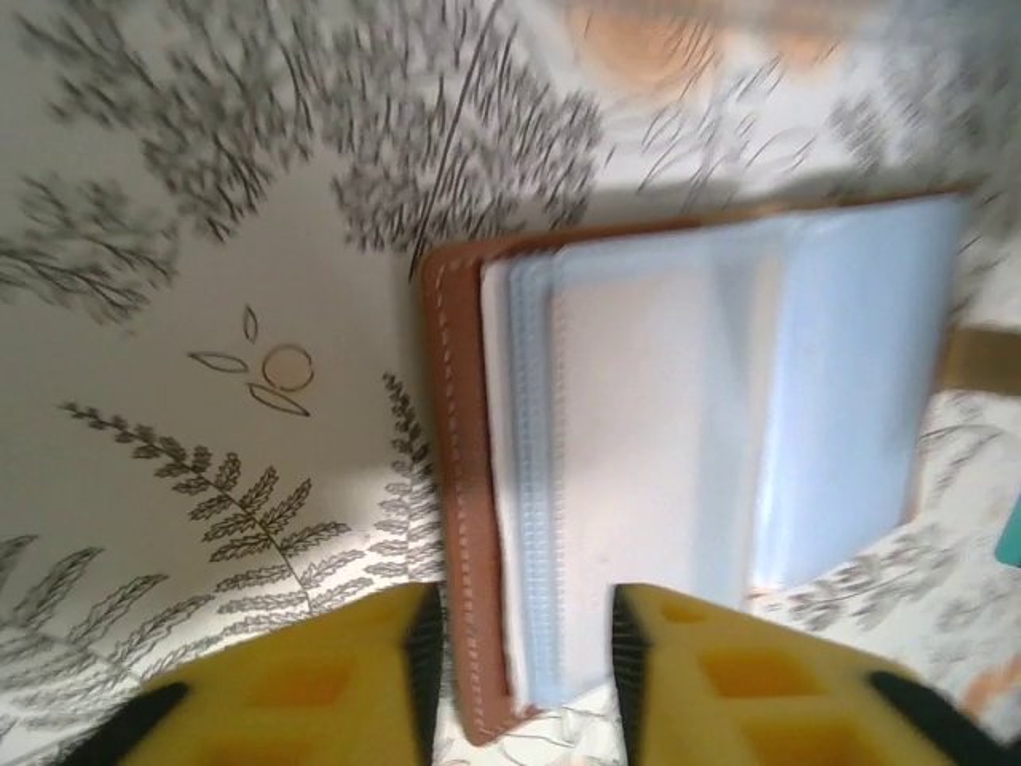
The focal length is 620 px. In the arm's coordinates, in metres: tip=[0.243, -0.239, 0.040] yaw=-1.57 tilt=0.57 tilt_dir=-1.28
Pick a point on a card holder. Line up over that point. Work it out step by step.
Card holder: at (686, 463)
Going straight down, the gripper lands at: (464, 547)
Error right in the picture ≈ 0.049 m
Error up in the picture ≈ 0.006 m
Picture right, in the arm's axes = (cos(yaw), sin(yaw)) = (cos(-1.57), sin(-1.57)) = (0.001, -1.000)
Picture up, in the arm's axes = (-sin(yaw), cos(yaw)) = (1.000, 0.001)
Move = error right · picture right + error up · picture up = 0.049 · (0.001, -1.000) + 0.006 · (1.000, 0.001) = (0.006, -0.049) m
Target = tip + move = (0.243, -0.239) + (0.006, -0.049) = (0.249, -0.288) m
Distance to move = √(0.006² + (-0.049)²) = 0.049 m
Lined up before moving (within 0.02 m)? 0.049 ≥ 0.02, so no
